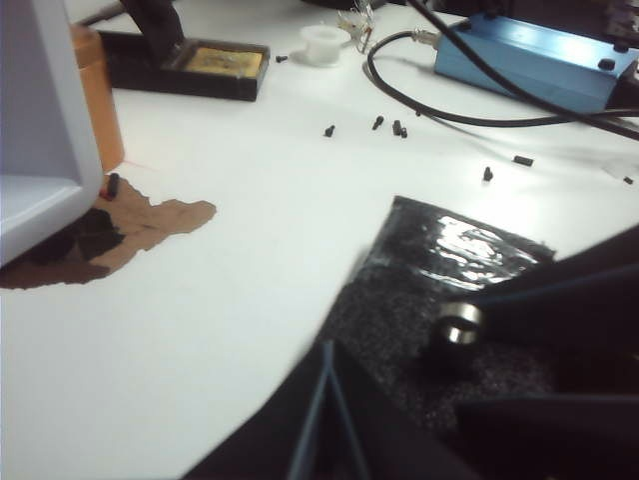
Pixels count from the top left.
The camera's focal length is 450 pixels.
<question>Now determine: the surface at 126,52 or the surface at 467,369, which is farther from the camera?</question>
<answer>The surface at 126,52.</answer>
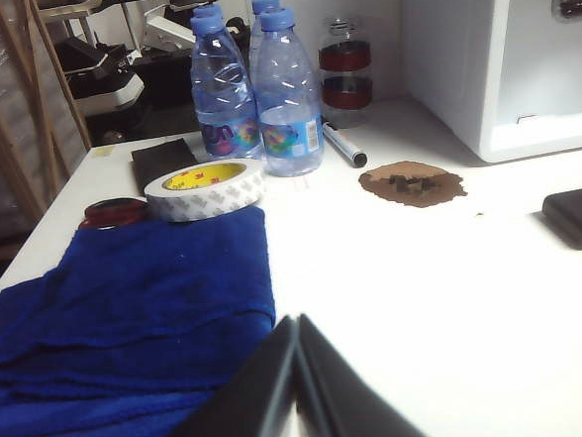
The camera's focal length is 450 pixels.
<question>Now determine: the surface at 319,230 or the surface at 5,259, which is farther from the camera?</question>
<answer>The surface at 5,259.</answer>
